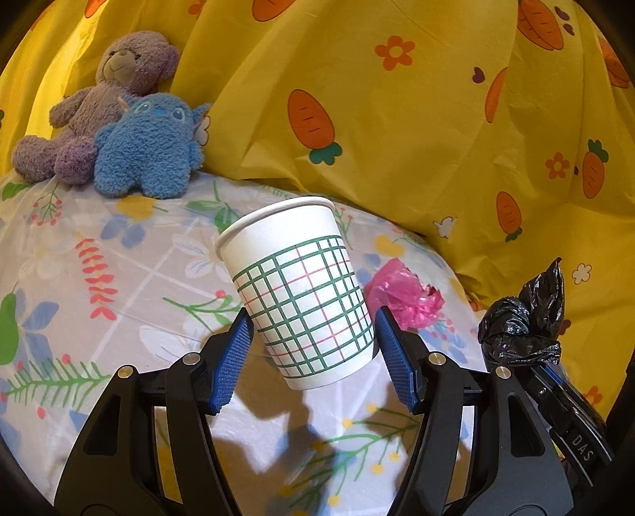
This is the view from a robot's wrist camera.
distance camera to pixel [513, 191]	45.6 cm
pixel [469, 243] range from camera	54.4 cm
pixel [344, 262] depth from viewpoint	10.7 cm
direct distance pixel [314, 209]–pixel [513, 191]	64.5 cm
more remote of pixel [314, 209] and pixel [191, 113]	Pixel [191, 113]
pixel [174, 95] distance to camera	30.2 cm
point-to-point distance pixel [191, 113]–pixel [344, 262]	41.5 cm
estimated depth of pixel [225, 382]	7.5 cm
